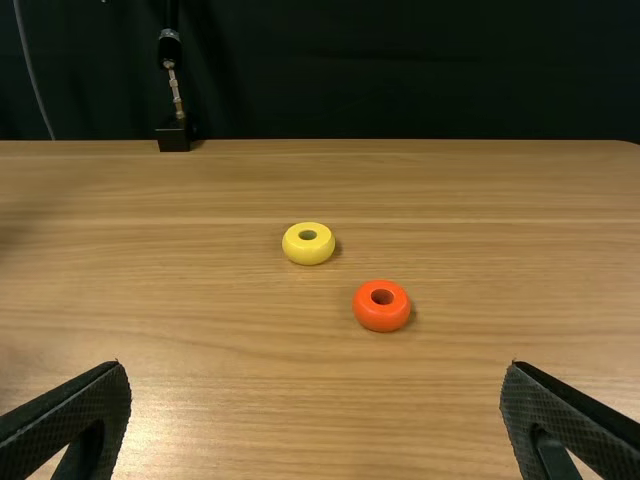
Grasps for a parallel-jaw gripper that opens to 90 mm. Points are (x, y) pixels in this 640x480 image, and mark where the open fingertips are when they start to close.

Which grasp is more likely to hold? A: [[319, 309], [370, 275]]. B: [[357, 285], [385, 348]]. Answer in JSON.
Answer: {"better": "B", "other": "misses"}

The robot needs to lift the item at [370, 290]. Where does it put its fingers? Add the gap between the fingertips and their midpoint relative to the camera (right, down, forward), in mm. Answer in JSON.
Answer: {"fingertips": [[339, 306], [422, 319]], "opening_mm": 64, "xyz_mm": [51, 55, 300]}

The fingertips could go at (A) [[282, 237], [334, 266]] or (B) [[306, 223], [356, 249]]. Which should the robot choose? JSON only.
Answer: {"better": "A", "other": "slips"}

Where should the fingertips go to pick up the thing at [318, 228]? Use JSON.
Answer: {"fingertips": [[271, 250], [344, 248]]}

